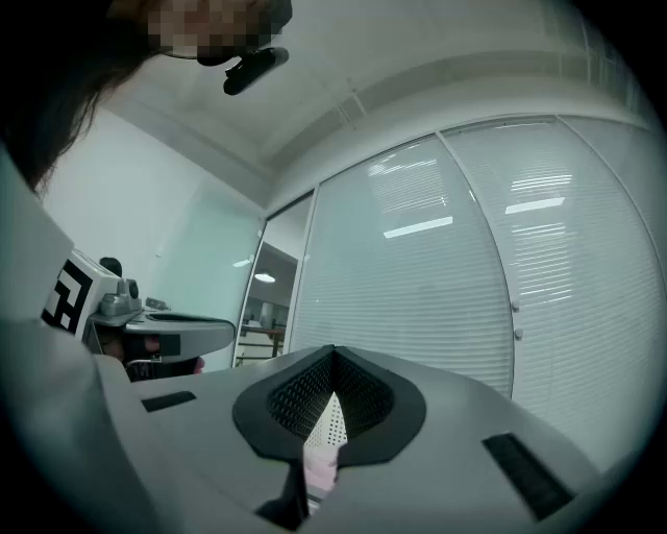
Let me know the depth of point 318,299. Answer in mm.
918
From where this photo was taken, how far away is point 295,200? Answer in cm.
165.3
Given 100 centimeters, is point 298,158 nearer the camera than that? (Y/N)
N
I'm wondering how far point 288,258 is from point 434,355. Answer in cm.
238.1
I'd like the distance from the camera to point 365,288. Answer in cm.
77.0
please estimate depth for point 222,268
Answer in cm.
146.4
